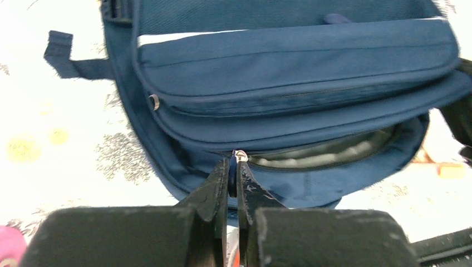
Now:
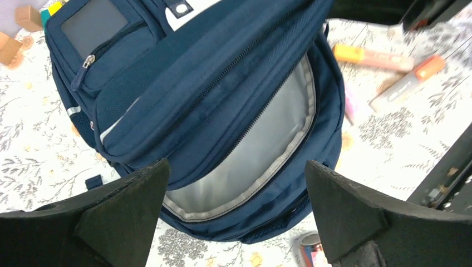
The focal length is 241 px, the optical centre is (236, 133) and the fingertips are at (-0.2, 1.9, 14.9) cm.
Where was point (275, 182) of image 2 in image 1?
[309, 175]
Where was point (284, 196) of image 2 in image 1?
[302, 199]
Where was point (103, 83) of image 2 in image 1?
out of view
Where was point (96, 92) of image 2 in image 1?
out of view
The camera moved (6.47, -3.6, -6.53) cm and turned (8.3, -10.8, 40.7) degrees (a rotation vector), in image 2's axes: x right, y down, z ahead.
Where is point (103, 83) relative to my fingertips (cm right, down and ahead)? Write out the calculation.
Same point in image 1: out of view, so can't triangulate
Depth ≈ 30.4 cm
Right of the camera = (x − centre x) × depth ÷ focal length = (103 − 236) × 30.4 ÷ 241 = -16.8 cm
Down from the camera = (y − centre y) × depth ÷ focal length = (83 − 133) × 30.4 ÷ 241 = -6.3 cm
From the fingertips = (right, down, depth) − fingertips = (-16.8, -6.3, 30.4) − (-0.2, 1.9, 14.9) = (-16.6, -8.2, 15.5) cm
Between the fingers? no
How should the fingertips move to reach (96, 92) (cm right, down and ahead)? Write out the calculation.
Same point in image 1: out of view, so can't triangulate
Depth ≈ 30.8 cm
Right of the camera = (x − centre x) × depth ÷ focal length = (96 − 236) × 30.8 ÷ 241 = -17.9 cm
Down from the camera = (y − centre y) × depth ÷ focal length = (92 − 133) × 30.8 ÷ 241 = -5.2 cm
From the fingertips = (right, down, depth) − fingertips = (-17.9, -5.2, 30.8) − (-0.2, 1.9, 14.9) = (-17.7, -7.1, 15.9) cm
Between the fingers? no
